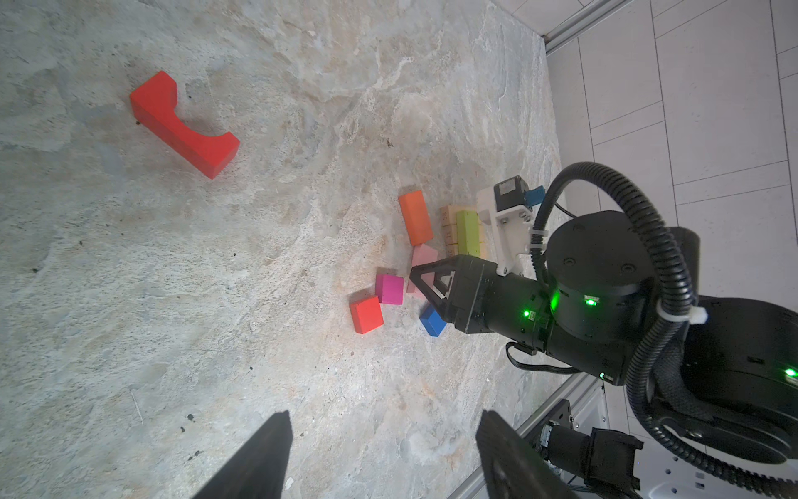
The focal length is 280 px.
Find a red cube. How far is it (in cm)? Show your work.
Location: (367, 314)
Edges: (363, 300), (370, 330)
Size in pixels = √((370 - 363)² + (330 - 300)²) = 31 px
Real size ≈ 3.1 cm
Depth = focal length × real size / size in pixels = 280 × 3.1 / 31 = 28.0 cm
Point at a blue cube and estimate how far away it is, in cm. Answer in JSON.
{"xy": [430, 323], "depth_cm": 34.8}
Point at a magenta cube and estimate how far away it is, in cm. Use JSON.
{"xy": [389, 290], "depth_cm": 31.2}
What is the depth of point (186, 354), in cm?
21.3
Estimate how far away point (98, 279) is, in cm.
18.7
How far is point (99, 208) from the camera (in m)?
0.190
